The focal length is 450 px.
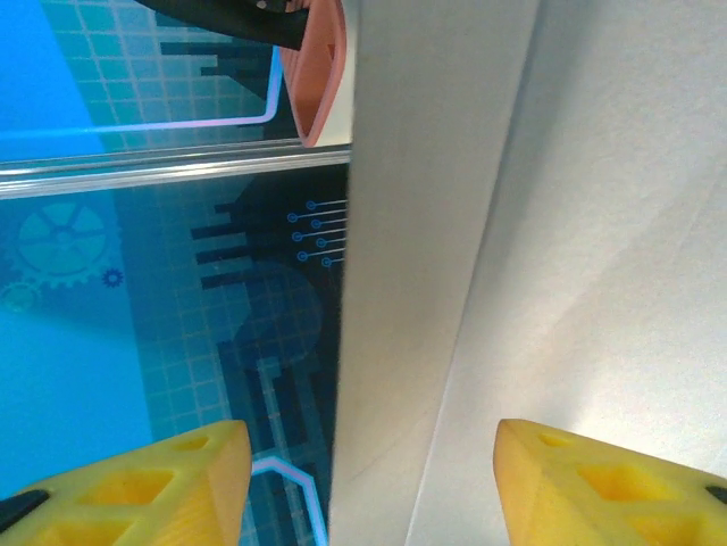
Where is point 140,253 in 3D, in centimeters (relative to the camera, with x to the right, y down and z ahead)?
(-35.3, -3.8, 69.5)

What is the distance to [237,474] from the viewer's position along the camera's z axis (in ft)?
0.282

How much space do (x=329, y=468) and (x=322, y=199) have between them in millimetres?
456

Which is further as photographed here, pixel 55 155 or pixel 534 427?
pixel 55 155

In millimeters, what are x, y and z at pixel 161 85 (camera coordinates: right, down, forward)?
(-275, -259, 597)

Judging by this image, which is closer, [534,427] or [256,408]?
[534,427]

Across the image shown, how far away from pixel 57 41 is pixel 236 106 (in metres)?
0.235

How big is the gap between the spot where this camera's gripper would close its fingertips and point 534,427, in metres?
0.033

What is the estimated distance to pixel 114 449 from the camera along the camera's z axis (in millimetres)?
609

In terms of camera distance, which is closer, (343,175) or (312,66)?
(312,66)

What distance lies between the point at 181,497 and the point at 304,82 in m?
0.336

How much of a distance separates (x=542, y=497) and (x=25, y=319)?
754 millimetres

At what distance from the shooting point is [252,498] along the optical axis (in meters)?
0.639

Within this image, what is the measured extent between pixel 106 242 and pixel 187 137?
0.209 metres

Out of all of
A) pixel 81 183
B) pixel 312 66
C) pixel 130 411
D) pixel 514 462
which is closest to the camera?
pixel 514 462

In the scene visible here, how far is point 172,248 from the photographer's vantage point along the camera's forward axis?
71.1 centimetres

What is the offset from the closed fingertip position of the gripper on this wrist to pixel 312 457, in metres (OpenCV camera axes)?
(-0.081, 0.241, 0.586)

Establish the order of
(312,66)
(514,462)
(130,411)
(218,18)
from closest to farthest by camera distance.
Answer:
1. (514,462)
2. (218,18)
3. (312,66)
4. (130,411)

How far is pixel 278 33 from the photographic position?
30.6 cm

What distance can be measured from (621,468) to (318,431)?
0.666 meters

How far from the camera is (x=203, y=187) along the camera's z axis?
0.756m

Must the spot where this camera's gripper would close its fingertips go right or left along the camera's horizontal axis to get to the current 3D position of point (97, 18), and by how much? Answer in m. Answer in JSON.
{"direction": "left", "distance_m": 0.295}

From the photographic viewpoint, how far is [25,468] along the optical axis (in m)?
0.575

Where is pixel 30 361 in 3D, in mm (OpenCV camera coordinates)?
(-465, 116, 611)

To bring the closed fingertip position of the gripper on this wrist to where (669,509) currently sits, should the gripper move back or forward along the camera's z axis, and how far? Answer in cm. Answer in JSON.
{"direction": "back", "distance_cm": 3.4}

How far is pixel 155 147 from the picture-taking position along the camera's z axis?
0.711m

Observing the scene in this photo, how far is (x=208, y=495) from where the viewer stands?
0.072m
